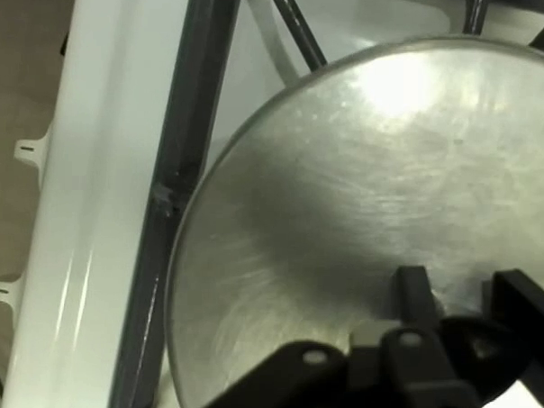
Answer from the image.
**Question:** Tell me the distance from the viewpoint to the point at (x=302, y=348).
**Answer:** 12.1 centimeters

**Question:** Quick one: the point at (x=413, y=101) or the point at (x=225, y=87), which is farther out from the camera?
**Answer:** The point at (x=225, y=87)

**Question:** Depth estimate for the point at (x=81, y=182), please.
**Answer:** 30.0 centimeters

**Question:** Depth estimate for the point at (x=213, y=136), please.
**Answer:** 30.4 centimeters

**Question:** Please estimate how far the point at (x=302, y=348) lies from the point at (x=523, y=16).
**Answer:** 22.3 centimeters

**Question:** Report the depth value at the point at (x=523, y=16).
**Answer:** 28.4 centimeters

